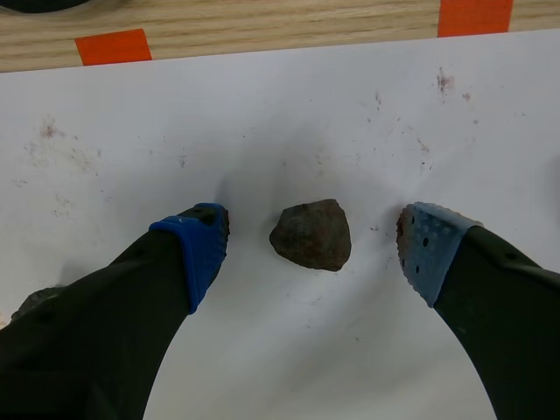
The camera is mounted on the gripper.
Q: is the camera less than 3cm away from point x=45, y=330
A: No
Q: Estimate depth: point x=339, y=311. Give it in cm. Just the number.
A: 13.3
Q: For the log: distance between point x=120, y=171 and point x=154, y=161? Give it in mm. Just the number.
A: 12
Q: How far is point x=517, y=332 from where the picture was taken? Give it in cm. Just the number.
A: 7.7
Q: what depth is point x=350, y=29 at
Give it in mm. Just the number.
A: 96
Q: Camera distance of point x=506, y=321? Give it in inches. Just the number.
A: 3.1
